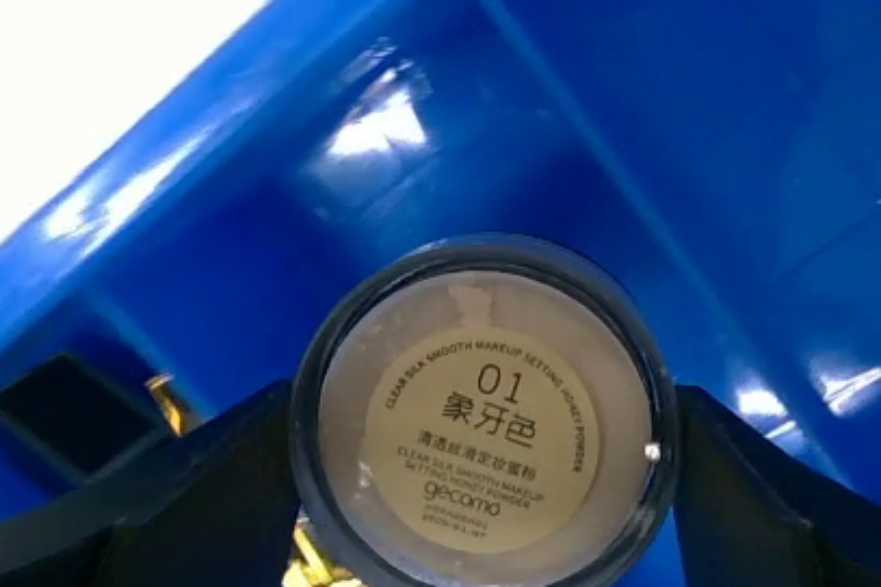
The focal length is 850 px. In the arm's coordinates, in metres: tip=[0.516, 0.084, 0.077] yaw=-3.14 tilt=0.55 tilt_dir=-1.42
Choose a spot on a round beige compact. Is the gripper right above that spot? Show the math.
Round beige compact: pixel (483, 425)
Where the gripper would land: (485, 401)
Gap right in the picture ≈ 0.004 m
Gap up in the picture ≈ 0.010 m (measured parallel to the ground, though from here the point appears below the landing spot)
Picture right, in the arm's axes = (cos(yaw), sin(yaw)) = (cos(-3.14), sin(-3.14)) = (-1.000, -0.002)
Picture up, in the arm's axes = (-sin(yaw), cos(yaw)) = (0.002, -1.000)
Move = gap right × picture right + gap up × picture up = 0.004 × (-1.000, -0.002) + 0.010 × (0.002, -1.000) = (-0.004, -0.010) m
Target = tip + move = (0.516, 0.084) + (-0.004, -0.010) = (0.512, 0.074) m
Distance to move = √((-0.004)² + (-0.010)²) = 0.011 m
Lined up (within 0.02 m)? 0.011 < 0.02, so yes
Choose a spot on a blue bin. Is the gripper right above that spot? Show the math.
Blue bin: pixel (847, 40)
Where the gripper would land: (485, 401)
Gap right in the picture ≈ 0.068 m
Gap up in the picture ≈ 0.060 m
Picture right, in the arm's axes = (cos(yaw), sin(yaw)) = (cos(-3.14), sin(-3.14)) = (-1.000, -0.002)
Picture up, in the arm's axes = (-sin(yaw), cos(yaw)) = (0.002, -1.000)
Move = gap right × picture right + gap up × picture up = 0.068 × (-1.000, -0.002) + 0.060 × (0.002, -1.000) = (-0.068, -0.060) m
Target = tip + move = (0.516, 0.084) + (-0.068, -0.060) = (0.448, 0.024) m
Distance to move = √((-0.068)² + (-0.060)²) = 0.091 m
Lined up (within 0.02 m)? 0.091 ≥ 0.02, so no
